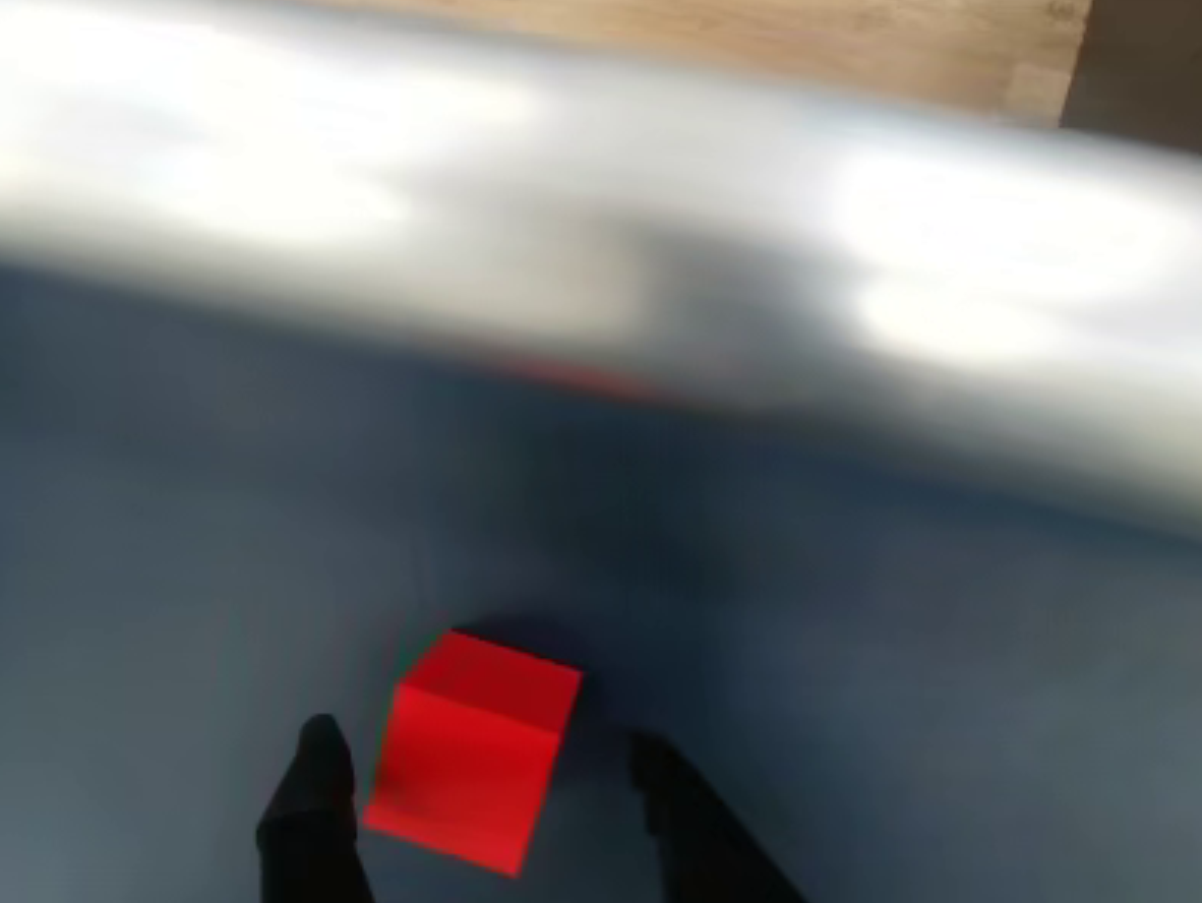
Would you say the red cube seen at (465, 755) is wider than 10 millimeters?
yes
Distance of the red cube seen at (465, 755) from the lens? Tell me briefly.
The red cube seen at (465, 755) appears at a camera distance of 126 millimeters.
